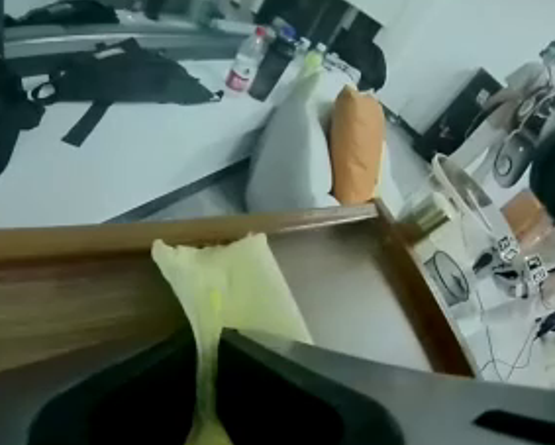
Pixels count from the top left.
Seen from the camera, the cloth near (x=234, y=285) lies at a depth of 4.9 inches.
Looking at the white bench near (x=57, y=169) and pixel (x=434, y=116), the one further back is pixel (x=434, y=116).
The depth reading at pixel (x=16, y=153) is 14.2 inches.
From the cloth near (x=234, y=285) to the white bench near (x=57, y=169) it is 18.1 inches.
